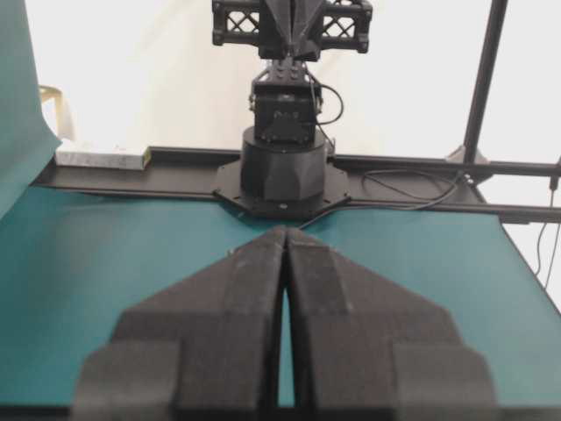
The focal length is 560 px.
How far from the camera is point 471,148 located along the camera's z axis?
1021 mm

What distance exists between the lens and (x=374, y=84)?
3.786ft

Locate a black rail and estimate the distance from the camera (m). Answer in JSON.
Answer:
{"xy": [115, 175], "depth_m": 0.912}

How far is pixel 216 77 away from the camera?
3.877 ft

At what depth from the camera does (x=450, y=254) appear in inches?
28.33

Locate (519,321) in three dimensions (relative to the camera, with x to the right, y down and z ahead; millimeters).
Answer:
(268, 123, 602)

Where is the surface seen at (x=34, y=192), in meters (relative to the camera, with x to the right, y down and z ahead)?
(-0.356, -0.023, 0.839)

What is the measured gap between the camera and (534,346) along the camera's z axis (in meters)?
0.567

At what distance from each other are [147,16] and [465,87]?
663 mm

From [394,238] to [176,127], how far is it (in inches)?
25.78

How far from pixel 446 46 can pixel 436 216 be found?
0.454 m

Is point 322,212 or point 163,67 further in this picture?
point 163,67

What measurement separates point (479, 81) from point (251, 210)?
50.1cm

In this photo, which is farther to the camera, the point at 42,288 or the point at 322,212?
the point at 322,212

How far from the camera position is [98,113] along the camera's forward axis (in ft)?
4.059

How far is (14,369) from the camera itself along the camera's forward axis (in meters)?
0.515

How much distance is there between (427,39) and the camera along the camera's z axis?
1.100 m

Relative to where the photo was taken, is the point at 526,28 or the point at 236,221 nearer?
the point at 236,221
